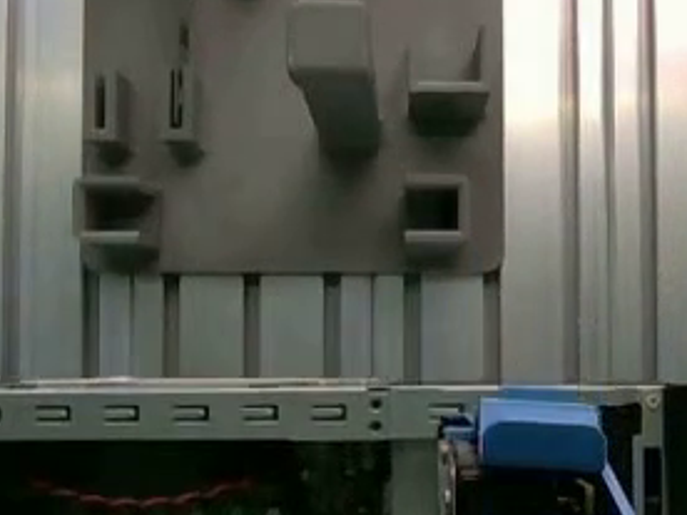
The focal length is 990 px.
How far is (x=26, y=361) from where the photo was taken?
1.634 feet

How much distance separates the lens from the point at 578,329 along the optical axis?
482 mm

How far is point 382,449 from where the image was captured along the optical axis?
1.513ft

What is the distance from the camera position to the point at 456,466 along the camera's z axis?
138mm

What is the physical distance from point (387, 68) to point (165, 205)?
128 mm

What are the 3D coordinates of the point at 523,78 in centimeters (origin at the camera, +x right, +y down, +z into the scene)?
(9.2, -9.0, 50.1)

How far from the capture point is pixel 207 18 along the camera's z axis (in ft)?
1.668

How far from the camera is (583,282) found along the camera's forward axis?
485 millimetres

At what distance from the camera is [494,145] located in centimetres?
49.4

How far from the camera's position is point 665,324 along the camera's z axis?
0.479 metres

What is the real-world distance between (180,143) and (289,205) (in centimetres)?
5.9

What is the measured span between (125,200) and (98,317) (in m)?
0.064

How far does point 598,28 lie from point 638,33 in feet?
0.068

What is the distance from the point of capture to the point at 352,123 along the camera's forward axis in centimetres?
45.6

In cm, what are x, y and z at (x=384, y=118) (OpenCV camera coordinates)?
(2.2, -6.8, 49.8)

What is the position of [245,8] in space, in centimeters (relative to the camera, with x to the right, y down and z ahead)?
(-4.7, -12.2, 50.8)

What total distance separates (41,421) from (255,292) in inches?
7.35

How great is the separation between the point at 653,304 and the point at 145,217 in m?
0.252
